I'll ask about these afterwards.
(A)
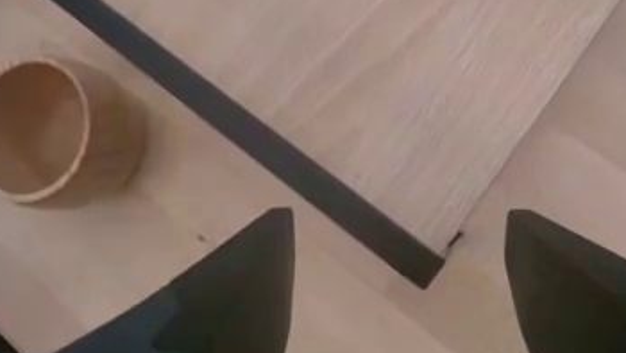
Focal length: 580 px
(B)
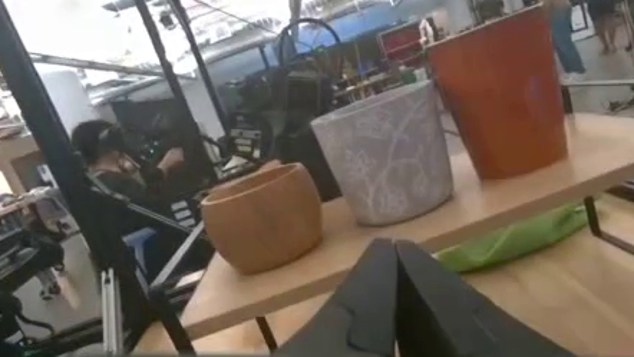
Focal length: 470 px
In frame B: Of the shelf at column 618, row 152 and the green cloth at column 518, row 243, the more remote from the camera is the green cloth.
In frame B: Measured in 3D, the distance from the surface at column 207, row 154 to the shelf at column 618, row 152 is 207.2 centimeters.
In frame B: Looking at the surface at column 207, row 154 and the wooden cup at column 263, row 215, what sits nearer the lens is the wooden cup at column 263, row 215.
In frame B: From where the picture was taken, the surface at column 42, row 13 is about 350.5 centimeters away.
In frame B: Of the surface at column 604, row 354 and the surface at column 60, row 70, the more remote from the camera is the surface at column 60, row 70.
